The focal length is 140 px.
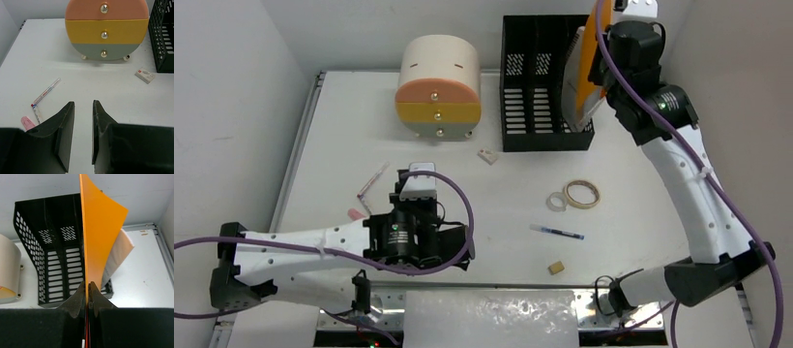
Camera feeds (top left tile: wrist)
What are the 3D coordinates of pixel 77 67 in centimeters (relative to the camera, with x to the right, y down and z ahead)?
(-3.5, -7.1, 51.9)

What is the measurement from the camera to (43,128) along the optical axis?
0.08 metres

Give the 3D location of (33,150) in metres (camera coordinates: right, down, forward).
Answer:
(-0.017, 0.020, 0.045)

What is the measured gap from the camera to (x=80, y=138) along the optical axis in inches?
15.23

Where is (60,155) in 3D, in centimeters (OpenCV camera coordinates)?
(-1.4, 3.6, 7.4)

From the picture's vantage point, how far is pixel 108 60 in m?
0.52

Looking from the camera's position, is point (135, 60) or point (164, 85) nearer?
point (164, 85)

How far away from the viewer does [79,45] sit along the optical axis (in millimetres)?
454

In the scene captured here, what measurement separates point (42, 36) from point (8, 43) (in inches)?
9.41

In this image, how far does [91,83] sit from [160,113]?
22.6 cm

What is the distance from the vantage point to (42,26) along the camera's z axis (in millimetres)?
671

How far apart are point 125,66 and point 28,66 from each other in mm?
366

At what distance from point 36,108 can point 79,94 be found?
0.468ft

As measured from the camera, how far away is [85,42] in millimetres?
440

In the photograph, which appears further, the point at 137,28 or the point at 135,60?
the point at 135,60

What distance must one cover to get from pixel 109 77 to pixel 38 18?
53.4cm

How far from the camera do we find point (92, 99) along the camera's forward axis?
0.45 meters

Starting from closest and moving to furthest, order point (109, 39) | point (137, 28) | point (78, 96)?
point (137, 28) → point (109, 39) → point (78, 96)

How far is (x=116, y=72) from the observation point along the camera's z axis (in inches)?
19.35

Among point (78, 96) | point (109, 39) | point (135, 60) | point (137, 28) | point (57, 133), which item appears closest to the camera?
point (57, 133)

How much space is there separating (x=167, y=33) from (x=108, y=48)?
287mm

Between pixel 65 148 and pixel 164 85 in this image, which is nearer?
pixel 65 148

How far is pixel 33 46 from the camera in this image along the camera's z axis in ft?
1.98
